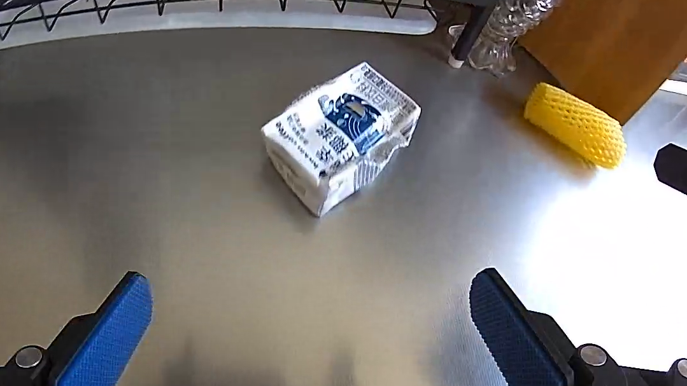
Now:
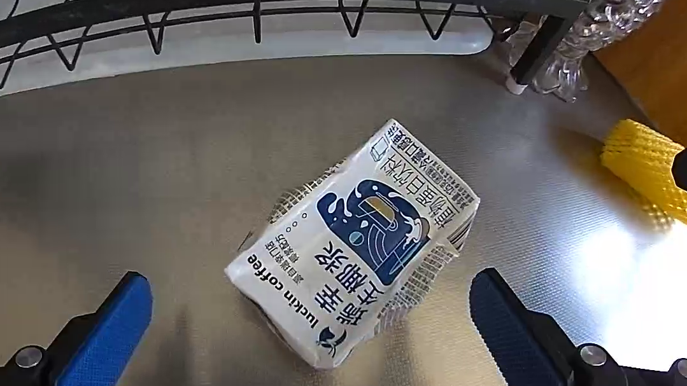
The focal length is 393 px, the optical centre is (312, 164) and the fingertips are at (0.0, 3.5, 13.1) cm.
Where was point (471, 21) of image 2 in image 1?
[420, 12]
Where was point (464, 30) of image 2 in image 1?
[415, 18]
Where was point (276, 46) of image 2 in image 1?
[285, 18]
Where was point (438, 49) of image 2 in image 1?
[398, 29]
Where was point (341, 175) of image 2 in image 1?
[332, 87]
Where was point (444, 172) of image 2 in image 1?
[396, 92]
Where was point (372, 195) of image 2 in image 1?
[351, 101]
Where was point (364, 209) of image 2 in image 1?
[346, 108]
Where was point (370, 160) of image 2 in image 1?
[350, 81]
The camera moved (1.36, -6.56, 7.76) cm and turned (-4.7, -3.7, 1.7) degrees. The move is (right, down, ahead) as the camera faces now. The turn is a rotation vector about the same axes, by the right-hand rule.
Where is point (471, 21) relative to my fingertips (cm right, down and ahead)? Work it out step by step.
In image 1: (420, 12)
Lens distortion: large, but it mostly cancels out here
With the camera's turn undone = (420, 12) rotated by (4.7, 3.7, -1.7) degrees = (447, -34)
Disparity in y = -34 - 21 = -55 px
Pixels from centre = -34 - 164 = -198 px
Depth = (focal length · move down - pixels from centre · move ahead) / disparity = (393 · (-6.56) - (-198) · 7.76) / (-55) = (-2578.08 - (-1536.48)) / (-55) = -1041.6 / (-55) = 18.9 cm
Right of the camera ≈ 8.5 cm
Down from the camera ≈ -7.7 cm
Offset = (right, down, depth) - fingertips = (8.5, -7.7, 18.9) - (0.0, 3.5, 13.1) = (8.5, -11.2, 5.8) cm
Between the fingers? no
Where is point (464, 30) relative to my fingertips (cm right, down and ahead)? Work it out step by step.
In image 1: (415, 18)
Lens distortion: too large to triangulate
Estimated depth ≈ 17.9 cm
Right of the camera ≈ 7.6 cm
Down from the camera ≈ -6.7 cm
Offset = (right, down, depth) - fingertips = (7.6, -6.7, 17.9) - (0.0, 3.5, 13.1) = (7.6, -10.2, 4.8) cm
Between the fingers? no
